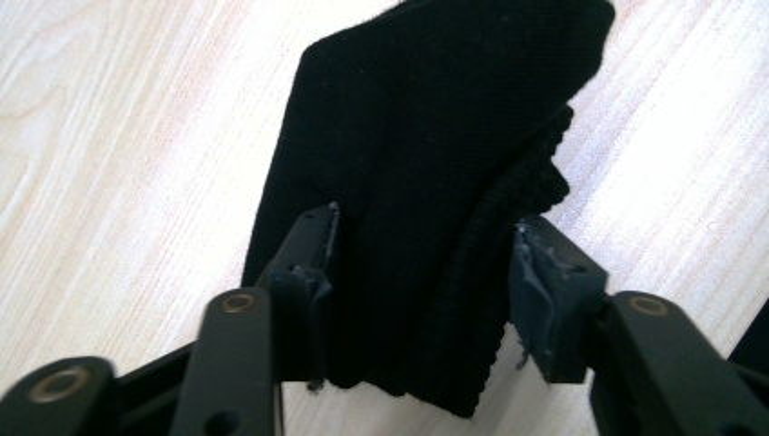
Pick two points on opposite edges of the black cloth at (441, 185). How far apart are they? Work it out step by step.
Real size: about 7.3 cm
Edge pixels: (280, 143), (541, 212)
Apparent size = sqrt((541 - 280)^2 + (212 - 143)^2) = 270 px
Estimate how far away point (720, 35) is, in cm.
10.9
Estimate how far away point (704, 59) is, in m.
0.11
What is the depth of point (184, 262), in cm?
13.8
